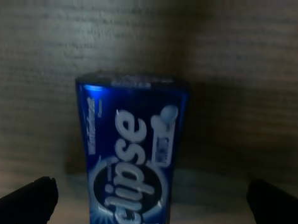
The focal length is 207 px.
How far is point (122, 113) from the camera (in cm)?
6.7
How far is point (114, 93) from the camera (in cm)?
6.6
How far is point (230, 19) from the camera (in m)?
0.077
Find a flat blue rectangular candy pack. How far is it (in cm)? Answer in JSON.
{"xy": [131, 145], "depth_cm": 7.1}
